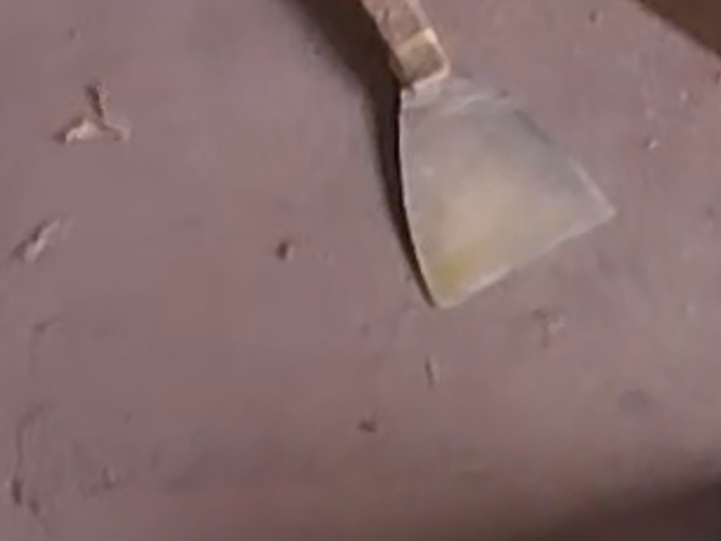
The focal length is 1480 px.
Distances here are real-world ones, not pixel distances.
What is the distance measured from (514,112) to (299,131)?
108 mm

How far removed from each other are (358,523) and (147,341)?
0.134m

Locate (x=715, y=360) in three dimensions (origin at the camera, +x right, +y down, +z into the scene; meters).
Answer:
(0.171, 0.043, 0.715)

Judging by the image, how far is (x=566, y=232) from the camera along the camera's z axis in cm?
71.9

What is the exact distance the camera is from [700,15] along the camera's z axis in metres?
0.212

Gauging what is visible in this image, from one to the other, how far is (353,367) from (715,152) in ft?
0.676

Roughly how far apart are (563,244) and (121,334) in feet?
0.720

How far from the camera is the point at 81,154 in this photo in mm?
750

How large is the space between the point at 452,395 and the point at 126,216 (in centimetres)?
18.4

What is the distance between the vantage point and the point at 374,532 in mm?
720

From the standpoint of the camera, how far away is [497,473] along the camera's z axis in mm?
716

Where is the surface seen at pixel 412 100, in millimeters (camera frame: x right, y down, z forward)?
(26, -84, 728)

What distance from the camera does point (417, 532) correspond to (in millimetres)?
718

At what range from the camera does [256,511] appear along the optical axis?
0.724 meters

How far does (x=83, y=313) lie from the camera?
0.738 m

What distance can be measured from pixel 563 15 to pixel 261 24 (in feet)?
0.506

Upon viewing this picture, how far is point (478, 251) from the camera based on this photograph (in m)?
0.722

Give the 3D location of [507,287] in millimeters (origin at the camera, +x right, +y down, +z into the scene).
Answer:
(71, 8, 721)
